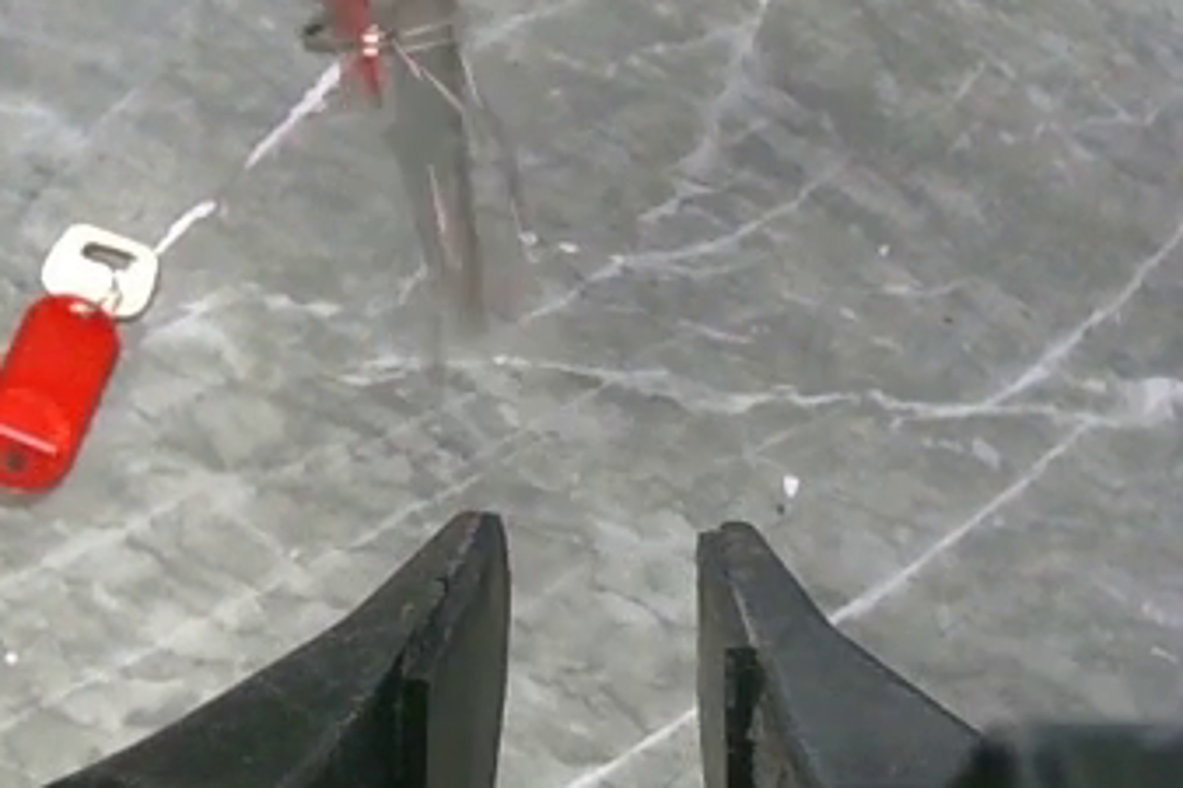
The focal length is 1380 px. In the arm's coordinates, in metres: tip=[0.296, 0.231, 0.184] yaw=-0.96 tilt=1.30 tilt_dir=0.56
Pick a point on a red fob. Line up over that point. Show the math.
Red fob: pixel (50, 379)
Going straight down, the gripper lands at: (518, 767)
Error right in the image ≈ -0.111 m
Error up in the image ≈ 0.082 m
Image right, in the arm's axes = (cos(yaw), sin(yaw)) = (cos(-0.96), sin(-0.96)) = (0.574, -0.819)
Image up, in the arm's axes = (-sin(yaw), cos(yaw)) = (0.819, 0.574)
Move = error right * image right + error up * image up = -0.111 * (0.574, -0.819) + 0.082 * (0.819, 0.574) = (0.003, 0.138) m
Target = tip + move = (0.296, 0.231) + (0.003, 0.138) = (0.299, 0.369) m
Length of the move = sqrt(0.003^2 + 0.138^2) = 0.138 m
Already lined up (within 0.02 m)? 0.138 >= 0.02, so no
